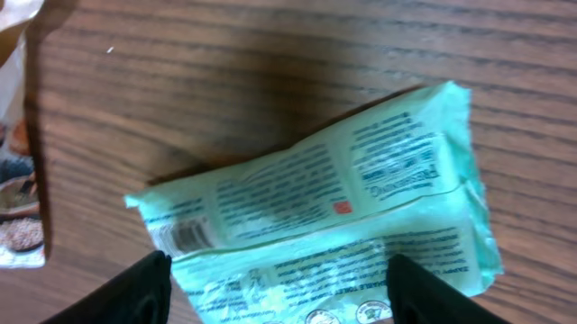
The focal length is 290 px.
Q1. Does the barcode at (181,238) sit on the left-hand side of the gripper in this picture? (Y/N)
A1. Y

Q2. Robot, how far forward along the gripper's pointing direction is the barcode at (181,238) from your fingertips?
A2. approx. 1.1 cm

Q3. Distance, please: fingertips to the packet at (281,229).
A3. approx. 1.2 cm

